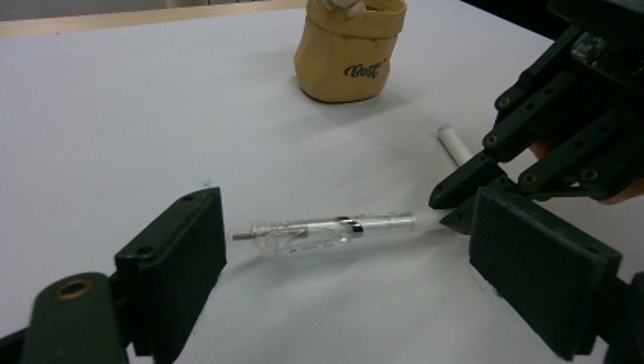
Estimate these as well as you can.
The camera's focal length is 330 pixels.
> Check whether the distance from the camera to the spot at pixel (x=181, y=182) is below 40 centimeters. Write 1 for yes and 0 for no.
1
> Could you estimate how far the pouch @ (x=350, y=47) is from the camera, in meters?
0.249 meters
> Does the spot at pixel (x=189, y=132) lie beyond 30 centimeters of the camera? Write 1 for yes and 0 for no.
0
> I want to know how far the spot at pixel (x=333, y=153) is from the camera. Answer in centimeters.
23.9 centimeters
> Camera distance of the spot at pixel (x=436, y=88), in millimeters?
336 millimeters
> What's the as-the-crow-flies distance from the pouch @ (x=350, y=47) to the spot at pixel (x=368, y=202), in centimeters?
12.2 centimeters
